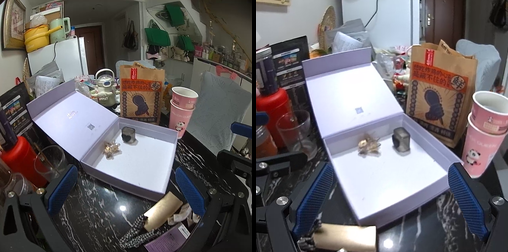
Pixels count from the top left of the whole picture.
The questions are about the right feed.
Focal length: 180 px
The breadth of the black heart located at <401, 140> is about 4.3 cm.
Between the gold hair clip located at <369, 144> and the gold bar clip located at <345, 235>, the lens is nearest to the gold bar clip.
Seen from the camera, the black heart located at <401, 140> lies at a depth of 40.9 cm.
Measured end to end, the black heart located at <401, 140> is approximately 7.0 cm.
